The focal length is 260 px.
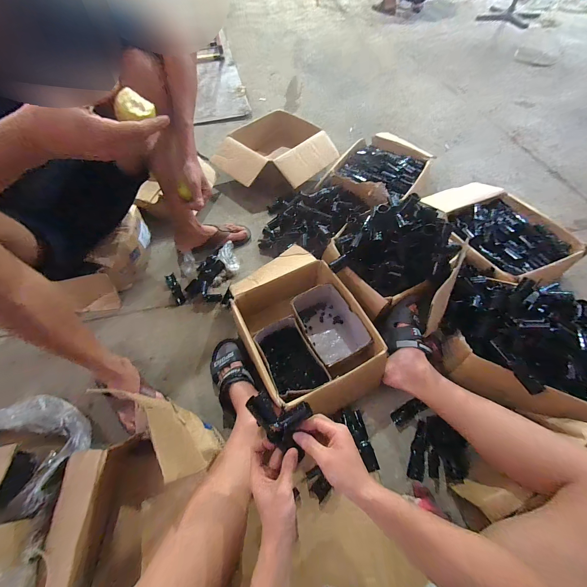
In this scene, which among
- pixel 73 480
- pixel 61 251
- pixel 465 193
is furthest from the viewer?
pixel 465 193

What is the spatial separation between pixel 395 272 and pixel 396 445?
44.0cm

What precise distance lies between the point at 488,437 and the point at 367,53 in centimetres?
258.6

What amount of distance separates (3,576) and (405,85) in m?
2.54

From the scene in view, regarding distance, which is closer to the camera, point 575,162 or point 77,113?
point 77,113

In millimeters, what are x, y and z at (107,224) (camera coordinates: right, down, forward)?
(-554, -205, 772)

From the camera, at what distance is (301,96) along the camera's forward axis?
169.1 centimetres

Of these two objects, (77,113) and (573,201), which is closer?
(77,113)

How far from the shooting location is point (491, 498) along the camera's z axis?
508 millimetres

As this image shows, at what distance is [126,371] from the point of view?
2.144 feet

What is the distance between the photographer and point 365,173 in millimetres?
1045

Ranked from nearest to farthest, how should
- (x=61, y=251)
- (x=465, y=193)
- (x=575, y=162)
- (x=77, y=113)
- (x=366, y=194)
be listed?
(x=77, y=113) < (x=61, y=251) < (x=366, y=194) < (x=465, y=193) < (x=575, y=162)

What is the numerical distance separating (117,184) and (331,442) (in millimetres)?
894

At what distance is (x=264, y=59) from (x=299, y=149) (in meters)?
1.44

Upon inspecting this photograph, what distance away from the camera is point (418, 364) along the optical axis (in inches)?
25.20

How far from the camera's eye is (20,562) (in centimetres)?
47.0

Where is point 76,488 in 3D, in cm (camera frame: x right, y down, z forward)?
(-43.7, 39.2, 52.2)

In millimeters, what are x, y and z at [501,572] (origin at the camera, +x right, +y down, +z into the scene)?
(250, 335, 311)

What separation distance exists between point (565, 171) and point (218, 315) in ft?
6.22

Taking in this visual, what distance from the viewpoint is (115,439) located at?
0.66 m

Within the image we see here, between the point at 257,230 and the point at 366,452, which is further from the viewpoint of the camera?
the point at 257,230

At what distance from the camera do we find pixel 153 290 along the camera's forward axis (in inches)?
33.87

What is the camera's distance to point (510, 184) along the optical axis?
113.8cm
